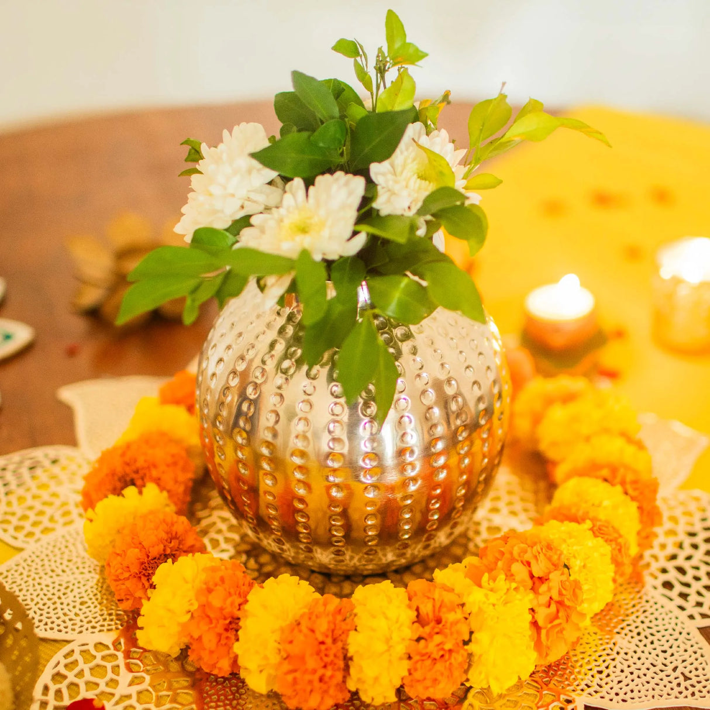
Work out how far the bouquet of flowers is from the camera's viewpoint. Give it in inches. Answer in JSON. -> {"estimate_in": 18.4}
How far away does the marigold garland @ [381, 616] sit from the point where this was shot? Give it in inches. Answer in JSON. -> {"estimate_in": 20.3}
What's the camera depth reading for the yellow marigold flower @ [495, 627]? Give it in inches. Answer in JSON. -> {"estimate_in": 20.5}
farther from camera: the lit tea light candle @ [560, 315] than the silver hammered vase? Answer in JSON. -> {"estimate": true}
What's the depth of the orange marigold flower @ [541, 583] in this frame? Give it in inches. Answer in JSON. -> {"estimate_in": 21.1}
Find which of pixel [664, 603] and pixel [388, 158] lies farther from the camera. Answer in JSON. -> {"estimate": "pixel [664, 603]"}
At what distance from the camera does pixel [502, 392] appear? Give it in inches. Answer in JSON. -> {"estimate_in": 22.4}
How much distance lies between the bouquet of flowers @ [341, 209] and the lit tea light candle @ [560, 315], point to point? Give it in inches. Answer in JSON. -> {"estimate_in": 12.6}
